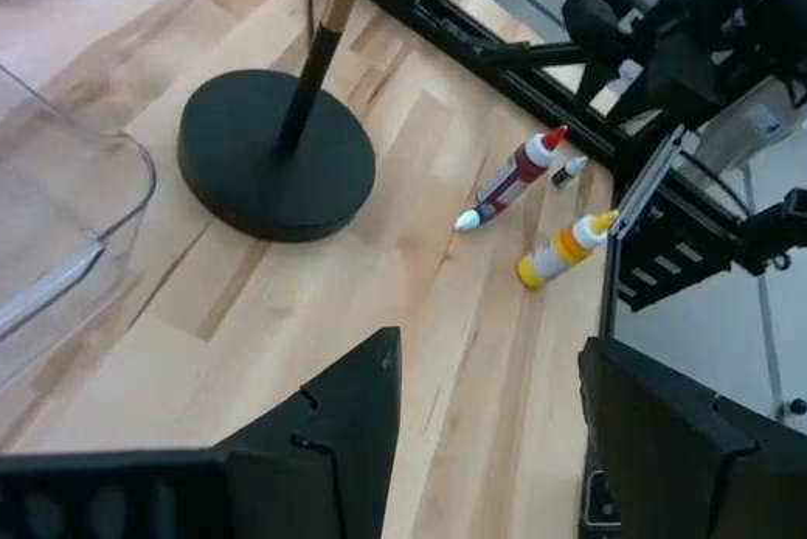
Which direction, right or left, would a camera pan that heads away from the yellow bottle at x=561, y=252?
left

If the goal is to get the yellow bottle at x=561, y=252 nearer the photo's vertical midline, should I tap its left or right side?
right

